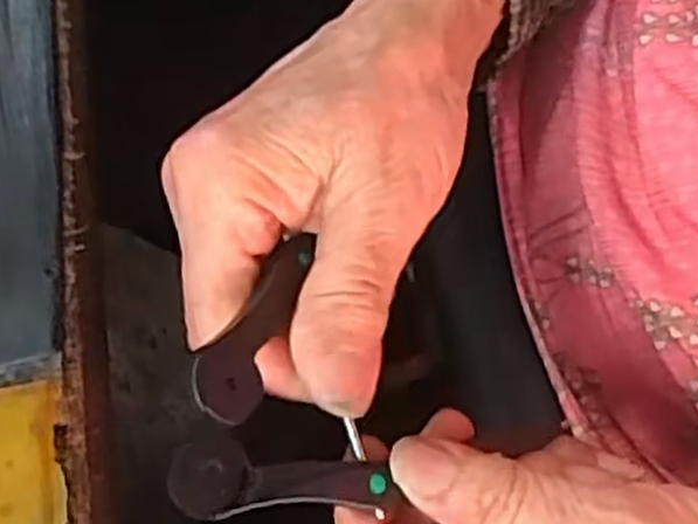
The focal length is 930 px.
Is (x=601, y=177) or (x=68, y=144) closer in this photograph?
(x=68, y=144)

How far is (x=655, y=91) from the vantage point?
262 millimetres

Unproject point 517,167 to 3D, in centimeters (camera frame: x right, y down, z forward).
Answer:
(6.5, -3.6, 35.8)

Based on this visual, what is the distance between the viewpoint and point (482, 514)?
0.217 metres

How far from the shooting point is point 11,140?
0.236 m

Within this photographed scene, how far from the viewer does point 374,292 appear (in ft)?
0.709

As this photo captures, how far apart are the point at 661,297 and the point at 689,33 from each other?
0.249 ft

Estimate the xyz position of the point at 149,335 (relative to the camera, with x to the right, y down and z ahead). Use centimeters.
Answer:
(-19.5, 7.1, 91.2)

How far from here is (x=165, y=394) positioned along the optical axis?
2.945 ft

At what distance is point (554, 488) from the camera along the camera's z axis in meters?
0.216

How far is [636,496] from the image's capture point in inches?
8.43

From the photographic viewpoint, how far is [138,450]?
0.865m

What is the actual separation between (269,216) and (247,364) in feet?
0.118

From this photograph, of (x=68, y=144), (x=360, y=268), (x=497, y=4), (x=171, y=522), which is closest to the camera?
(x=360, y=268)

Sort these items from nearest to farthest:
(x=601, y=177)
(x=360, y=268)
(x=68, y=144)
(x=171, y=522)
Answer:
1. (x=360, y=268)
2. (x=68, y=144)
3. (x=601, y=177)
4. (x=171, y=522)

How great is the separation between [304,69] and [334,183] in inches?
1.19

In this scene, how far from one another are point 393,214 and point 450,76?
4.1 cm

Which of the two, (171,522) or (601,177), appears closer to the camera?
(601,177)

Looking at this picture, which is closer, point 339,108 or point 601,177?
point 339,108

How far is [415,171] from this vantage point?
225 mm

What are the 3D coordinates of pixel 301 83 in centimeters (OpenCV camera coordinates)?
(-1.2, -4.3, 22.7)

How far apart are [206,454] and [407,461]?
1.95 inches

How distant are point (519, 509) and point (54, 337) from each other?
0.116 meters
